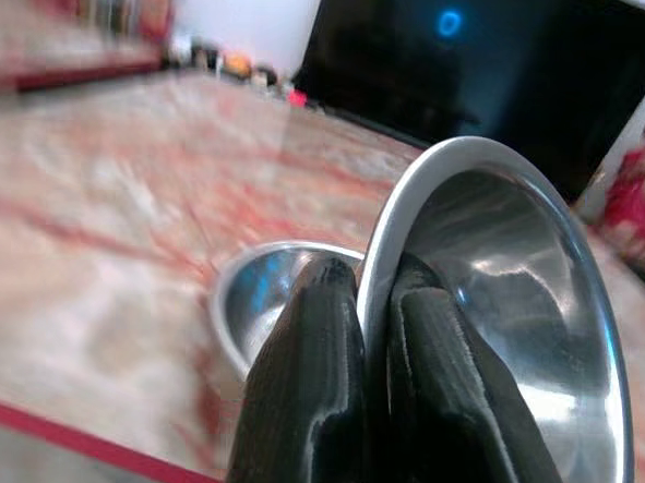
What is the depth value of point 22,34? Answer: 81.5 cm
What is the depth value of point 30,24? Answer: 86.9 cm
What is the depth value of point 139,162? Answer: 48.8 cm
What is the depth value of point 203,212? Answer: 44.4 cm
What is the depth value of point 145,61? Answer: 95.1 cm
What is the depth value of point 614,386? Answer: 14.6 cm
